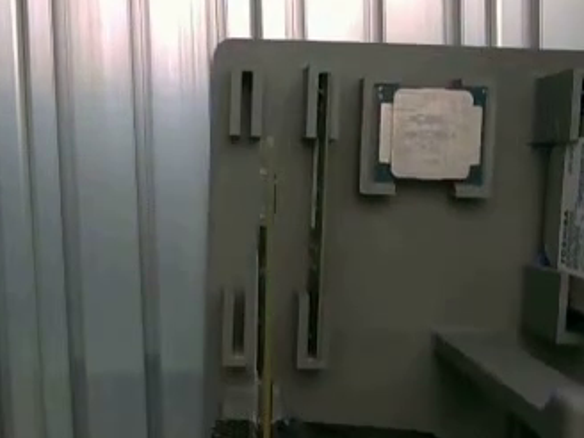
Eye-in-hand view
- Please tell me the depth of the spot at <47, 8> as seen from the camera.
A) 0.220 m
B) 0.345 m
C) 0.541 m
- B
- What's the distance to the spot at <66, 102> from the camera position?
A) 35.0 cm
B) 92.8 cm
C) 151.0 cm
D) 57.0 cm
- A
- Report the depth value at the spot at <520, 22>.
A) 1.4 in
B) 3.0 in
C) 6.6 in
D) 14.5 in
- D
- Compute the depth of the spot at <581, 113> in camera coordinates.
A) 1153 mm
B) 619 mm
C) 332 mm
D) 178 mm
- C
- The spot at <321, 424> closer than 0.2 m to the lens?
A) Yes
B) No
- B
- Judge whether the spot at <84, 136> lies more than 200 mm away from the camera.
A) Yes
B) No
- A
